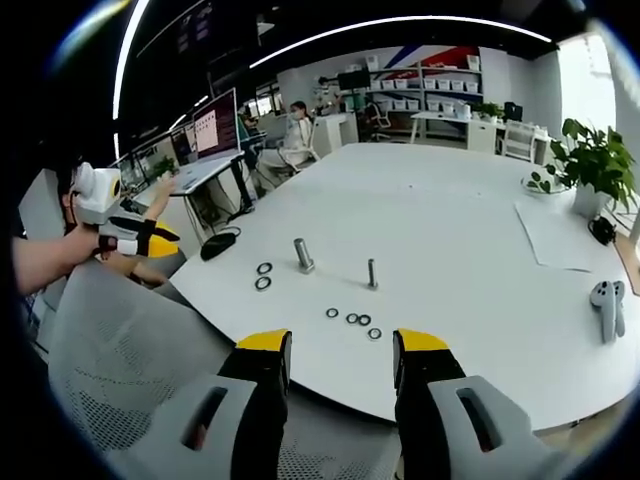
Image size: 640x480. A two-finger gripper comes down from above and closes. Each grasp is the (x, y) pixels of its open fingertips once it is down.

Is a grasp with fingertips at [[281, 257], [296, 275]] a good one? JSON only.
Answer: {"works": false, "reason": "misses"}

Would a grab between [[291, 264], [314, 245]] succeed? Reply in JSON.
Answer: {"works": true}

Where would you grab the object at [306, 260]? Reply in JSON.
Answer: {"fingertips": [[297, 264], [307, 244]]}

